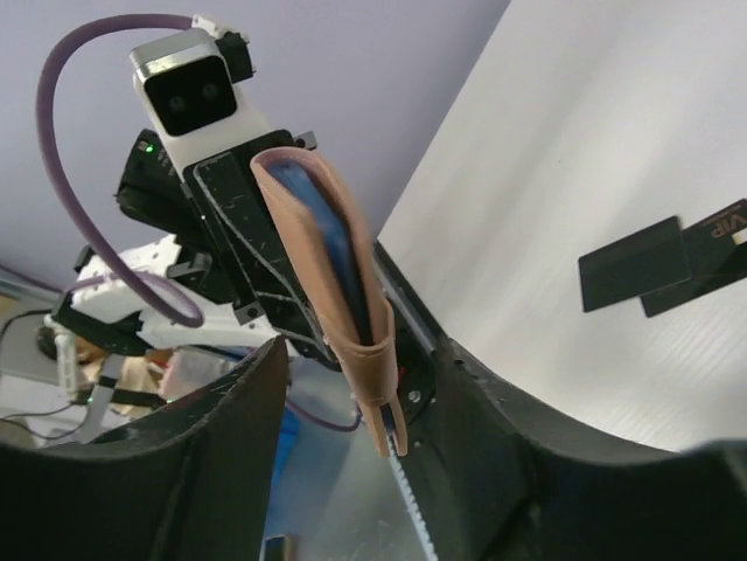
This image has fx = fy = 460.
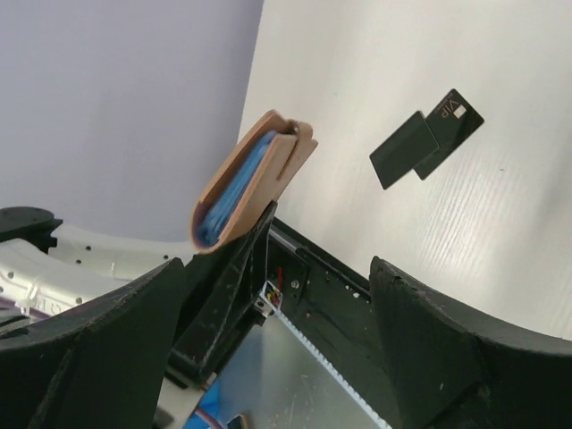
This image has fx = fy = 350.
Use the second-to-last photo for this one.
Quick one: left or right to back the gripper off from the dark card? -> left
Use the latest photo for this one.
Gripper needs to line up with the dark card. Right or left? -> right
